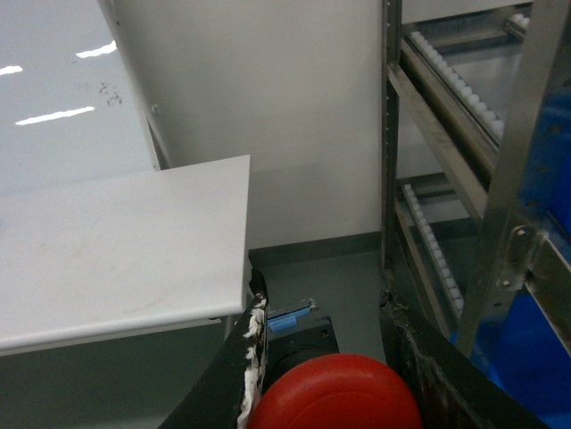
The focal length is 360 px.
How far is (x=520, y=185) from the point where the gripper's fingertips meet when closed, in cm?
42.1

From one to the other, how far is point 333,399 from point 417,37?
3.774 feet

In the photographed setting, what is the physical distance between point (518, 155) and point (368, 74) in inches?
31.65

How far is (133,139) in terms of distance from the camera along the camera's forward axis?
90.7 cm

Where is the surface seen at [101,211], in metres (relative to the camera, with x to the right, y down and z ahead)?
(-0.433, -0.026, 0.807)

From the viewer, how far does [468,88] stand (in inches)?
31.52

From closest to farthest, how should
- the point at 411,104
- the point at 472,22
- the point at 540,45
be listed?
the point at 540,45
the point at 411,104
the point at 472,22

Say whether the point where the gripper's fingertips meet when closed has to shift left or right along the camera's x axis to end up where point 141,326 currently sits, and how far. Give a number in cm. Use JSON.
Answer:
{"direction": "left", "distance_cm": 23.7}

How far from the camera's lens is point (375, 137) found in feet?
4.09

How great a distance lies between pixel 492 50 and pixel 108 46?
1071 mm

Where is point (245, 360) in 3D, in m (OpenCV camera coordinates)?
(-0.009, 0.027, 0.070)

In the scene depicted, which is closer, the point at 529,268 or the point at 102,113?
the point at 529,268

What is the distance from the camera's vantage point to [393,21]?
874 mm

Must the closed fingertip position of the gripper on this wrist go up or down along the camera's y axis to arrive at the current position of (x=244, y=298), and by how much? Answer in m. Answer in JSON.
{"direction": "down", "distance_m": 0.094}

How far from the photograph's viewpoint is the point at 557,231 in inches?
18.12

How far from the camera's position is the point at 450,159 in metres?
0.64

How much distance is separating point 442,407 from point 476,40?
1.26 meters

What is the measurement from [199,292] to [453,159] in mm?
493

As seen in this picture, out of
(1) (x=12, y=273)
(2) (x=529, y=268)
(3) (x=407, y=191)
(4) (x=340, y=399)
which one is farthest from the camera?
(3) (x=407, y=191)

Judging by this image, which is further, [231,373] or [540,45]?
[540,45]

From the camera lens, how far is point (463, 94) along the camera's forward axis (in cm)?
78.5

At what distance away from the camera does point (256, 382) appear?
0.07 m

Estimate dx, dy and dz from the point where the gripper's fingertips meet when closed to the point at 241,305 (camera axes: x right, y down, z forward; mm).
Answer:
(-87, 101, 440)

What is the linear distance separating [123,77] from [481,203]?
823 mm

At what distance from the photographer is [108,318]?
1.812 ft

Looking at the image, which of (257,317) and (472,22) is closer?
(257,317)

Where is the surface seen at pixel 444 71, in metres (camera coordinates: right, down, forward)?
(0.368, -0.368, 0.872)
